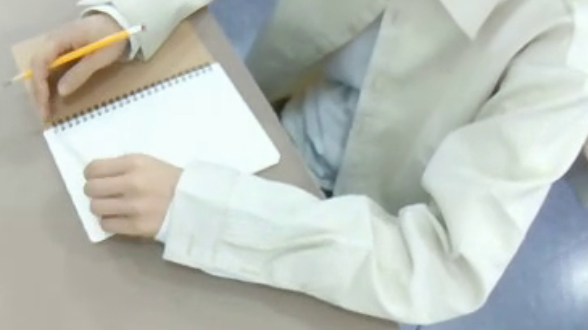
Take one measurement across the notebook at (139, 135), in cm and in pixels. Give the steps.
Real span ≈ 21.0 cm
Endpoints: (60, 172), (237, 90)
Span in pixels = √((237 − 60)² + (172 − 90)²) = 195 px
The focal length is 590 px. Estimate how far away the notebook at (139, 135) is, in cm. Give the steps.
Depth = focal length × real span ÷ span in pixels = 590 × 21.0 ÷ 195 = 63.5 cm
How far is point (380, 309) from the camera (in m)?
0.502
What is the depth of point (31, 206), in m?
0.556
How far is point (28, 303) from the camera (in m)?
0.520
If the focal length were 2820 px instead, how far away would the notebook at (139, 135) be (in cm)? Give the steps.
Depth = focal length × real span ÷ span in pixels = 2820 × 21.0 ÷ 195 = 303.7 cm
